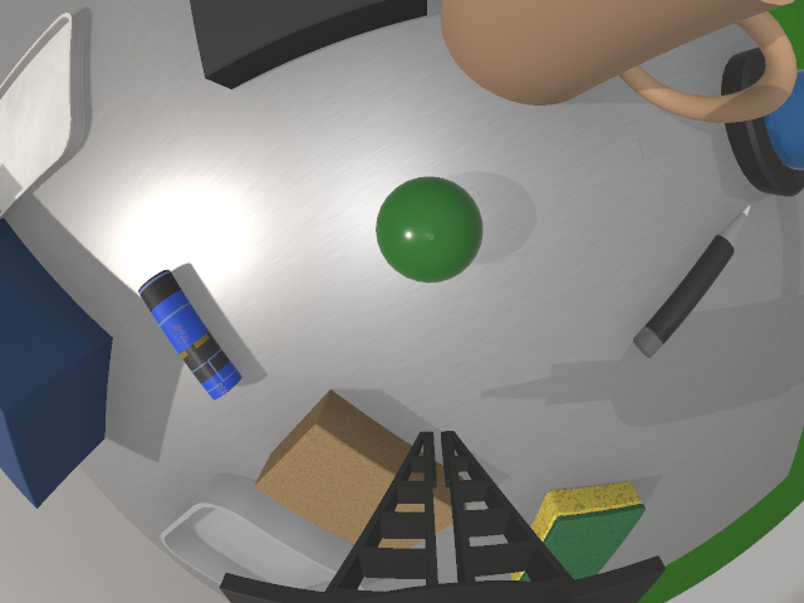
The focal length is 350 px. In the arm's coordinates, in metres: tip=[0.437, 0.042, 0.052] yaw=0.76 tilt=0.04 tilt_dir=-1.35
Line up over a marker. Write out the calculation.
Marker: pixel (690, 289)
Going straight down, the gripper lands at: (434, 394)
Offset right in the picture ≈ 0.130 m
Offset up in the picture ≈ 0.061 m
Picture right, in the arm's axes = (cos(yaw), sin(yaw)) = (cos(0.76), sin(0.76)) = (0.725, 0.689)
Picture up, in the arm's axes = (-sin(yaw), cos(yaw)) = (-0.689, 0.725)
Move = offset right · picture right + offset up · picture up = 0.130 · (0.725, 0.689) + 0.061 · (-0.689, 0.725) = (0.052, 0.134) m
Goal = tip + move = (0.437, 0.042) + (0.052, 0.134) = (0.489, 0.176) m
Distance to move = √(0.052² + 0.134²) = 0.144 m
Lined up to begin with (within 0.02 m)? 0.144 ≥ 0.02, so no
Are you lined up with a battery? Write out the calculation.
Battery: pixel (189, 334)
Going straight down, the gripper lands at: (434, 394)
Offset right in the picture ≈ -0.121 m
Offset up in the picture ≈ 0.038 m
Picture right, in the arm's axes = (cos(yaw), sin(yaw)) = (cos(0.76), sin(0.76)) = (0.725, 0.689)
Picture up, in the arm's axes = (-sin(yaw), cos(yaw)) = (-0.689, 0.725)
Move = offset right · picture right + offset up · picture up = -0.121 · (0.725, 0.689) + 0.038 · (-0.689, 0.725) = (-0.114, -0.056) m
Goal = tip + move = (0.437, 0.042) + (-0.114, -0.056) = (0.323, -0.014) m
Distance to move = √((-0.114)² + (-0.056)²) = 0.127 m
Lined up (within 0.02 m)? 0.127 ≥ 0.02, so no
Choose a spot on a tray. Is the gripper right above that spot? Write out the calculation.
Tray: pixel (248, 548)
Going straight down, the gripper lands at: (434, 394)
Offset right in the picture ≈ -0.155 m
Offset up in the picture ≈ -0.179 m
Picture right, in the arm's axes = (cos(yaw), sin(yaw)) = (cos(0.76), sin(0.76)) = (0.725, 0.689)
Picture up, in the arm's axes = (-sin(yaw), cos(yaw)) = (-0.689, 0.725)
Move = offset right · picture right + offset up · picture up = -0.155 · (0.725, 0.689) + (-0.179) · (-0.689, 0.725) = (0.011, -0.237) m
Goal = tip + move = (0.437, 0.042) + (0.011, -0.237) = (0.448, -0.195) m
Distance to move = √(0.011² + (-0.237)²) = 0.237 m
Lined up (within 0.02 m)? 0.237 ≥ 0.02, so no
